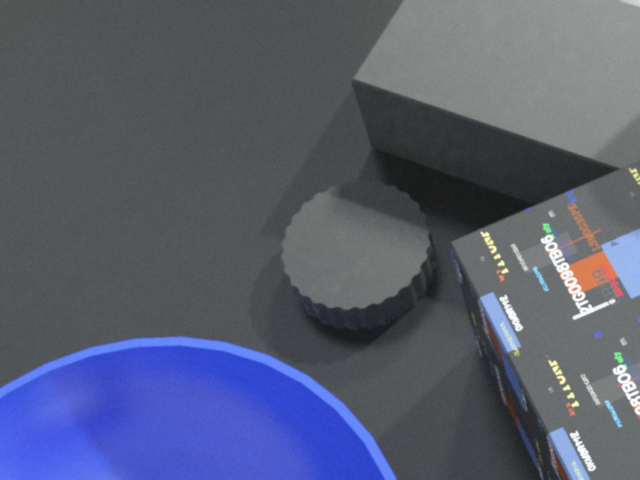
pixel (601, 282) depth estimate	50.3 centimeters
the cap at (359, 255) depth estimate	59.1 centimeters
pixel (462, 74) depth estimate	58.9 centimeters
